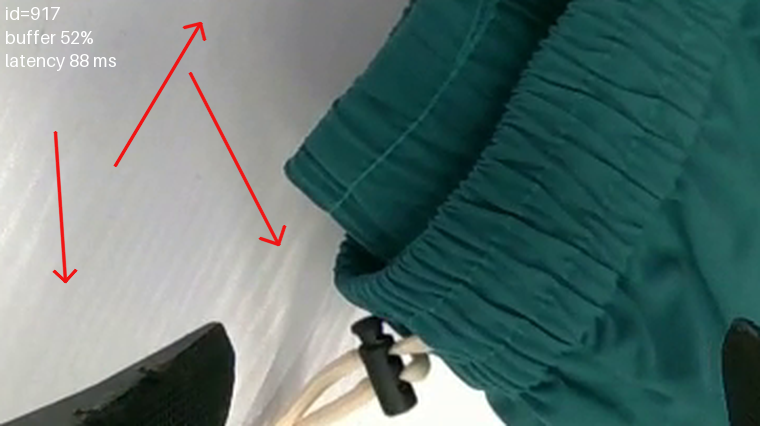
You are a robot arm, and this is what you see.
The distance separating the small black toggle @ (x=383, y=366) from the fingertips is sixty-two millimetres.
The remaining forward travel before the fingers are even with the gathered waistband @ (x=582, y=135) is fifty-six millimetres.
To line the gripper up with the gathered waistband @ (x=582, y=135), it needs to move twenty-seven millimetres to the right.
